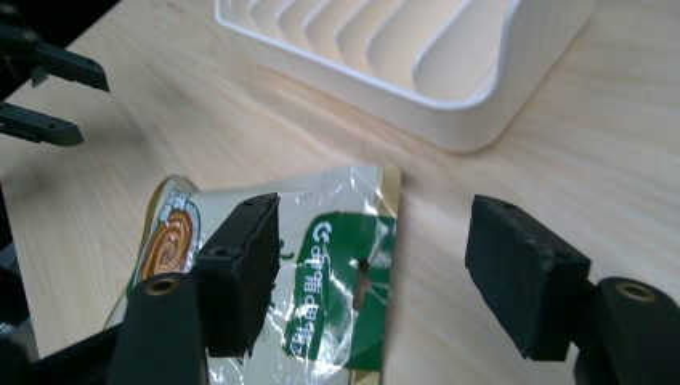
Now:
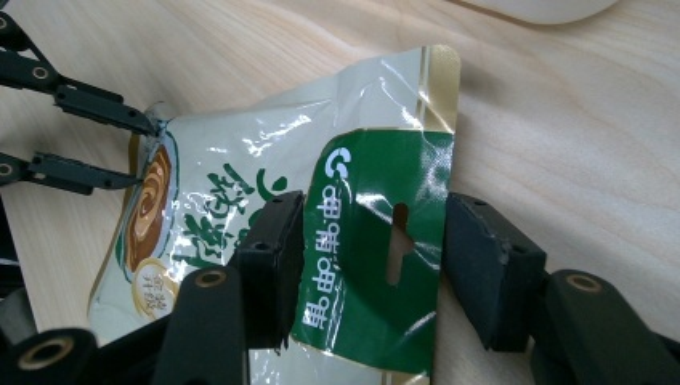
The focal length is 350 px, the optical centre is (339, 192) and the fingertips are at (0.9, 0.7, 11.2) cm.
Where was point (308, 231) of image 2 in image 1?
[300, 277]
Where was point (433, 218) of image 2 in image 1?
[384, 269]
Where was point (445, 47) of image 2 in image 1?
[392, 165]
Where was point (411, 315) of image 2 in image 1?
[368, 333]
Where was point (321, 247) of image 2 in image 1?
[308, 288]
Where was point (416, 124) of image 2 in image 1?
[373, 211]
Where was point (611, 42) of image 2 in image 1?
[490, 166]
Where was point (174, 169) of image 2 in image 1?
[195, 230]
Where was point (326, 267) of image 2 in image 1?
[311, 302]
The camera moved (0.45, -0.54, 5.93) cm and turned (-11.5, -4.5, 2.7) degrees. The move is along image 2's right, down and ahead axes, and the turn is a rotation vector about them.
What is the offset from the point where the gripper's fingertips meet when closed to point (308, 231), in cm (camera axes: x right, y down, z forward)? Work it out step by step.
Same point in image 1: (300, 277)
Lens distortion: small
Without the rotation = (300, 277) rotated by (11.5, 4.5, -2.7) degrees = (331, 206)
Parallax in y = 206 - 231 = -25 px
Pixels from centre = 206 - 192 = 14 px
Depth = (focal length * move down - pixels from centre * move ahead) / parallax = (350 * (-0.54) - 14 * 5.93) / (-25) = (-189 - 83.02) / (-25) = -272.02 / (-25) = 10.9 cm
Right of the camera = (x - centre x) * depth / focal length = (308 - 339) * 10.9 / 350 = -1.0 cm
Down from the camera = (y - centre y) * depth / focal length = (231 - 192) * 10.9 / 350 = 1.2 cm
Offset = (right, down, depth) - fingertips = (-1.0, 1.2, 10.9) - (0.9, 0.7, 11.2) = (-1.9, 0.5, -0.3) cm
Is that point where the fingertips would close? yes
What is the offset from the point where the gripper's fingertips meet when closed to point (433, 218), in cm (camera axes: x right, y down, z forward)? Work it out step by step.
Same point in image 1: (384, 269)
Lens distortion: small
Without the rotation = (384, 269) rotated by (11.5, 4.5, -2.7) degrees = (413, 195)
Parallax in y = 195 - 218 = -23 px
Pixels from centre = 195 - 192 = 3 px
Depth = (focal length * move down - pixels from centre * move ahead) / parallax = (350 * (-0.54) - 3 * 5.93) / (-23) = (-189 - 17.79) / (-23) = -206.79 / (-23) = 9.0 cm
Right of the camera = (x - centre x) * depth / focal length = (433 - 339) * 9.0 / 350 = 2.4 cm
Down from the camera = (y - centre y) * depth / focal length = (218 - 192) * 9.0 / 350 = 0.7 cm
Offset = (right, down, depth) - fingertips = (2.4, 0.7, 9.0) - (0.9, 0.7, 11.2) = (1.5, 0.0, -2.2) cm
Is that point where the fingertips would close? yes
